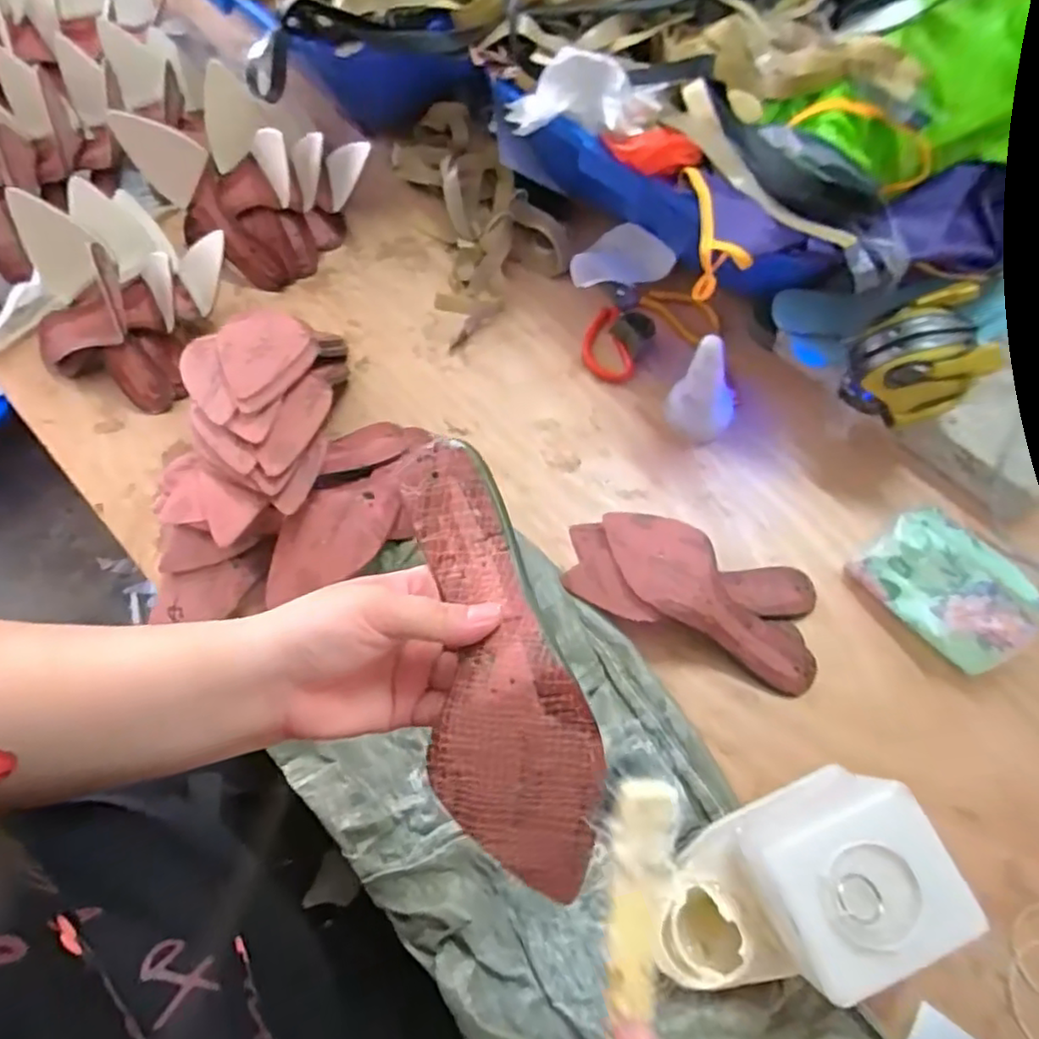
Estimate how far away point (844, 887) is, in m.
0.428
